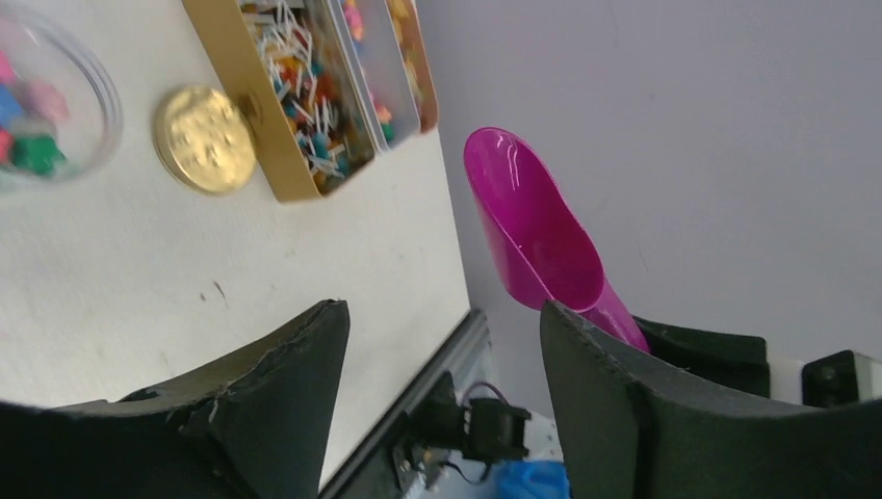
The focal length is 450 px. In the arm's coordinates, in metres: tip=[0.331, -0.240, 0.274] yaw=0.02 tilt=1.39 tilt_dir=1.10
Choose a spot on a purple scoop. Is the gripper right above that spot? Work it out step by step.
Purple scoop: at (543, 250)
Where the gripper would land: (5, 317)
Offset right in the image ≈ 0.099 m
Offset up in the image ≈ 0.037 m
Image right, in the arm's axes = (cos(yaw), sin(yaw)) = (cos(0.02), sin(0.02)) = (1.000, 0.020)
Image up, in the arm's axes = (-sin(yaw), cos(yaw)) = (-0.020, 1.000)
Move = offset right × image right + offset up × image up = 0.099 × (1.000, 0.020) + 0.037 × (-0.020, 1.000) = (0.098, 0.039) m
Target = tip + move = (0.331, -0.240) + (0.098, 0.039) = (0.429, -0.201) m
Length of the move = √(0.098² + 0.039²) = 0.105 m
Lined up (within 0.02 m)? 0.105 ≥ 0.02, so no
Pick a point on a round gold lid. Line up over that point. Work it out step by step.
Round gold lid: at (200, 127)
Where the gripper would land: (5, 317)
Offset right in the image ≈ 0.089 m
Offset up in the image ≈ 0.147 m
Image right, in the arm's axes = (cos(yaw), sin(yaw)) = (cos(0.02), sin(0.02)) = (1.000, 0.020)
Image up, in the arm's axes = (-sin(yaw), cos(yaw)) = (-0.020, 1.000)
Move = offset right × image right + offset up × image up = 0.089 × (1.000, 0.020) + 0.147 × (-0.020, 1.000) = (0.086, 0.149) m
Target = tip + move = (0.331, -0.240) + (0.086, 0.149) = (0.417, -0.091) m
Length of the move = √(0.086² + 0.149²) = 0.172 m
Lined up already (within 0.02 m)? 0.172 ≥ 0.02, so no
